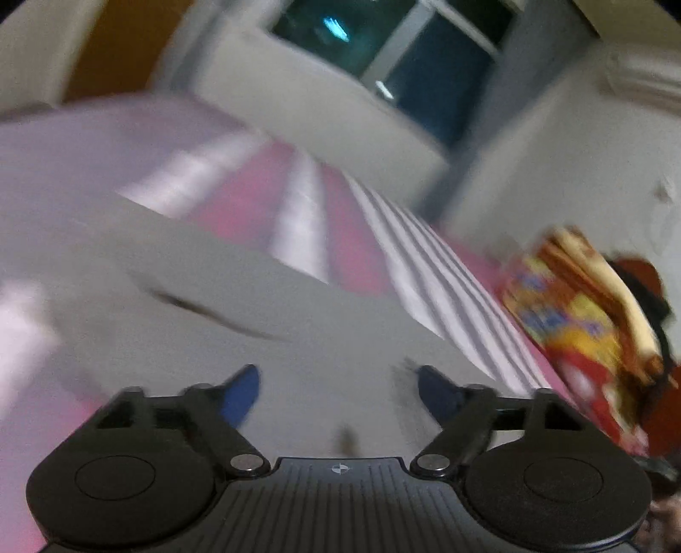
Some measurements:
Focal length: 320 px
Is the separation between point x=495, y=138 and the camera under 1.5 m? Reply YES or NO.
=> NO
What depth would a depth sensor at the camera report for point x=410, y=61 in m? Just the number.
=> 1.66
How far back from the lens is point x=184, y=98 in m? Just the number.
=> 0.84
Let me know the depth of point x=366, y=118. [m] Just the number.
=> 1.80
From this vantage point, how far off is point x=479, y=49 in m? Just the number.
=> 1.61
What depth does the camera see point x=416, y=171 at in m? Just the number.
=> 2.03
